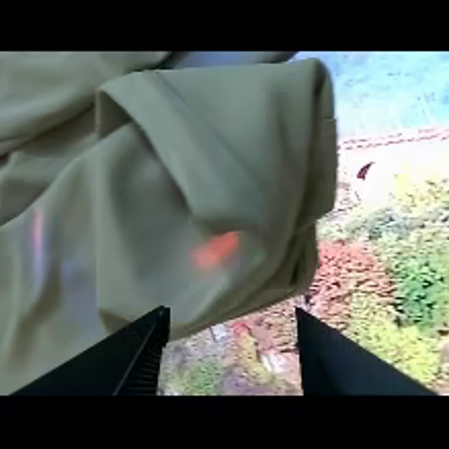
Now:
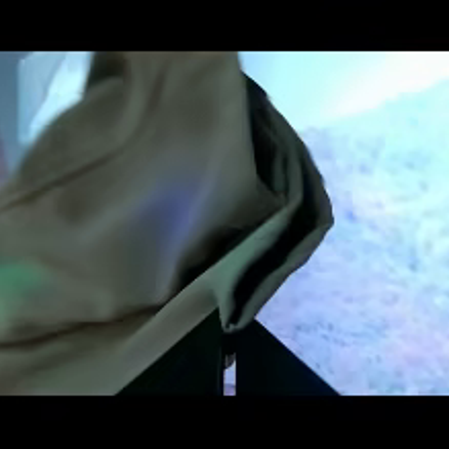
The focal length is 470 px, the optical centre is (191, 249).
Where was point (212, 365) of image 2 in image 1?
on the gripper
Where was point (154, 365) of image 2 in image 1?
on the gripper
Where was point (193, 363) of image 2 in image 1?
on the gripper
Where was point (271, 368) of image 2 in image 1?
on the gripper
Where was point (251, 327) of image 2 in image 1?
on the gripper
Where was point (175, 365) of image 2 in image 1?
on the gripper
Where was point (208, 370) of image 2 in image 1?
on the gripper
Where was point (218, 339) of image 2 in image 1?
on the gripper
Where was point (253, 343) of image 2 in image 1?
on the gripper
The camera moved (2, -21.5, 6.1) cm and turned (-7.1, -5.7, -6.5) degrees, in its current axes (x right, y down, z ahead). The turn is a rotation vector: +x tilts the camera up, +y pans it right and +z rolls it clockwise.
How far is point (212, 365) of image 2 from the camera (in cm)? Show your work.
Same point in image 1: it moves with the camera, so can't triangulate
Depth by eye ≈ 12.0 cm
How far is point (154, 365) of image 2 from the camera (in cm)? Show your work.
Same point in image 1: it moves with the camera, so can't triangulate
Depth by eye ≈ 11.7 cm
